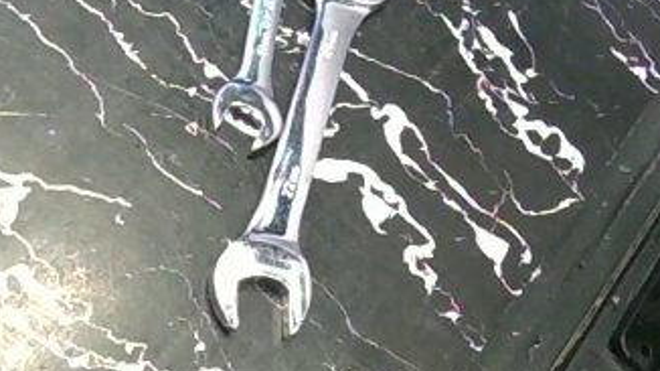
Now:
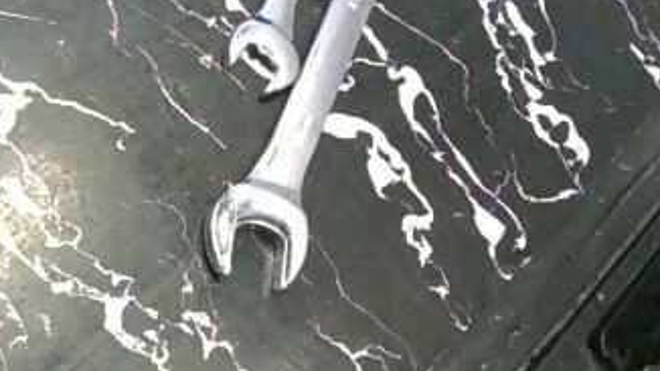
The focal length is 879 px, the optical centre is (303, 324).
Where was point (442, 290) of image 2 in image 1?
[453, 315]
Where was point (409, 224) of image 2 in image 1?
[411, 254]
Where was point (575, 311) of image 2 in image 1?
[593, 316]
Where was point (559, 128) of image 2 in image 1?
[550, 140]
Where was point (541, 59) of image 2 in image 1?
[522, 77]
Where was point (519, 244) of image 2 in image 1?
[524, 259]
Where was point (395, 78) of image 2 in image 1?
[379, 116]
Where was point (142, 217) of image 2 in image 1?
[148, 285]
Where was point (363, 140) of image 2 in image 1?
[355, 181]
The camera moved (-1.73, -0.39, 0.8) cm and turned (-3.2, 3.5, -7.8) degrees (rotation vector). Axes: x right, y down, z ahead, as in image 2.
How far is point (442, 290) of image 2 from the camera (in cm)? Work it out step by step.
Match in image 1: (453, 315)
Lens distortion: small
With the camera's turn undone = (453, 315) rotated by (3.2, -3.5, 7.8) degrees = (402, 283)
Parallax in x = 402 - 442 = -40 px
Pixels from centre = 402 - 303 = 99 px
Depth = (focal length * move right - pixels from centre * move ahead) / parallax = (879 * (-1.73) - 99 * 0.8) / (-40) = (-1520.67 - 79.2) / (-40) = -1599.87 / (-40) = 40.0 cm
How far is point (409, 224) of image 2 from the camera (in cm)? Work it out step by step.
Match in image 1: (411, 254)
Lens distortion: small
With the camera's turn undone = (411, 254) rotated by (3.2, -3.5, 7.8) degrees = (369, 217)
Parallax in x = 369 - 409 = -40 px
Pixels from centre = 369 - 303 = 66 px
Depth = (focal length * move right - pixels from centre * move ahead) / parallax = (879 * (-1.73) - 66 * 0.8) / (-40) = (-1520.67 - 52.8) / (-40) = -1573.47 / (-40) = 39.3 cm
